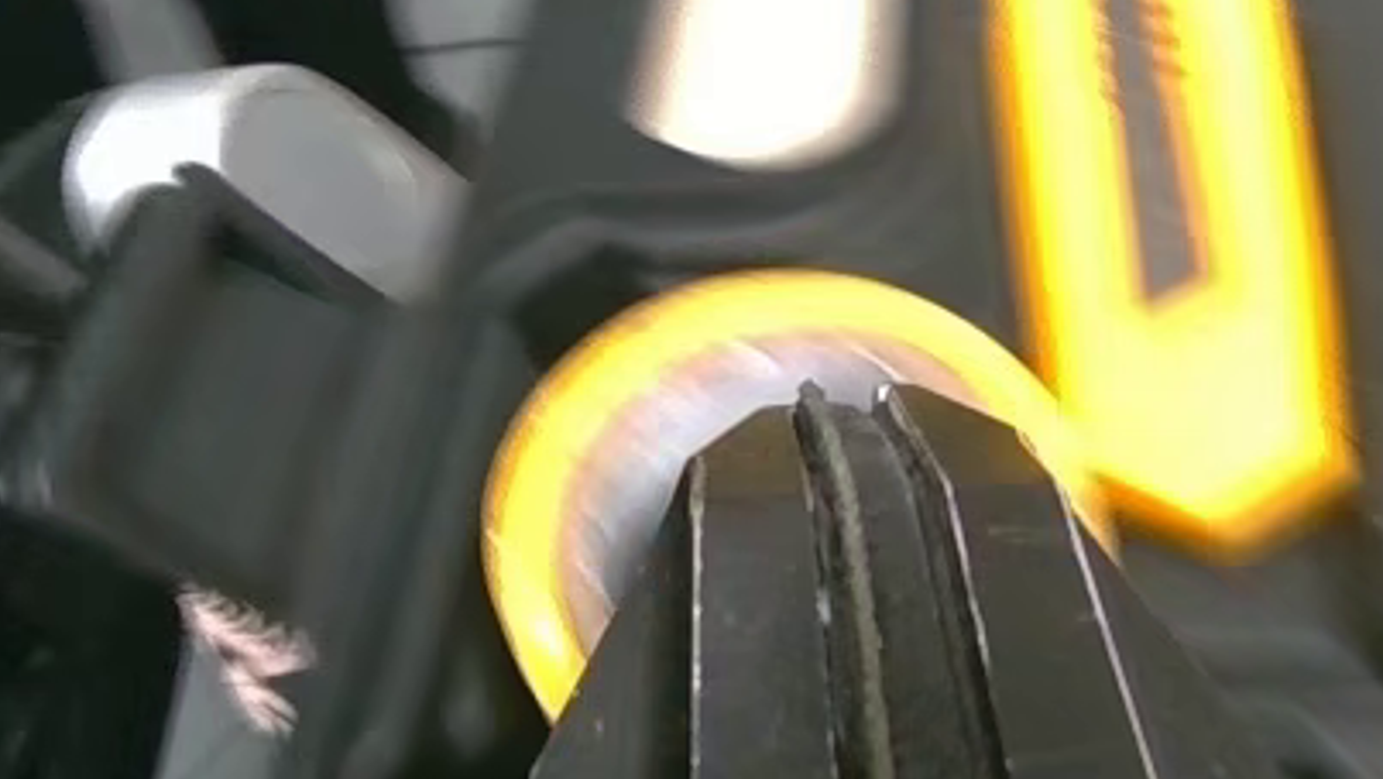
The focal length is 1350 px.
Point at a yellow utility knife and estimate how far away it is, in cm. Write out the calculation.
Location: (1154, 118)
Edges: (1000, 132), (1303, 90)
Apparent size = sqrt((1303 - 1000)^2 + (132 - 90)^2) = 306 px
True size: about 3.3 cm
Depth = focal length * true size / apparent size = 1350 * 3.3 / 306 = 14.6 cm
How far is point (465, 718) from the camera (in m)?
0.108
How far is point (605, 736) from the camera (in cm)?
6.2
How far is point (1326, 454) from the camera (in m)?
0.117
